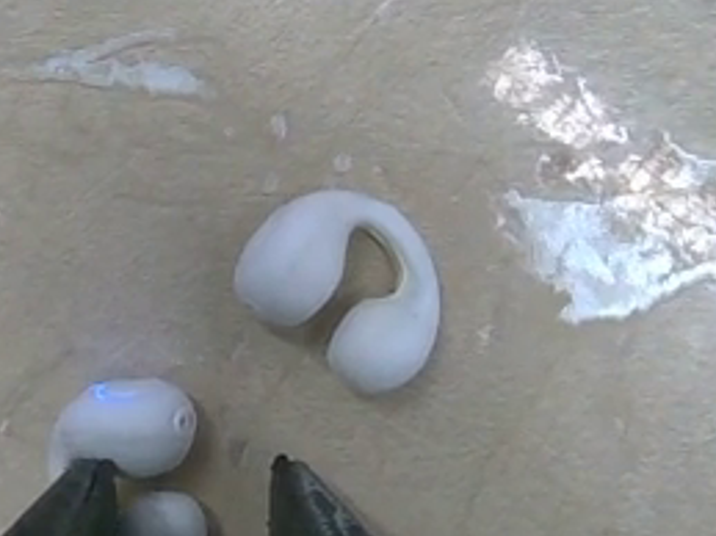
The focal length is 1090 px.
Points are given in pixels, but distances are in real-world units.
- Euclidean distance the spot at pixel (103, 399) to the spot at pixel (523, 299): 2 inches
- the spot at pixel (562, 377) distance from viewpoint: 6 inches
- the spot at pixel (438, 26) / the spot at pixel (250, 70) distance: 1 inch
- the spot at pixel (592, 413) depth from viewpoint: 6 inches
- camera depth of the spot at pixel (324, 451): 6 inches
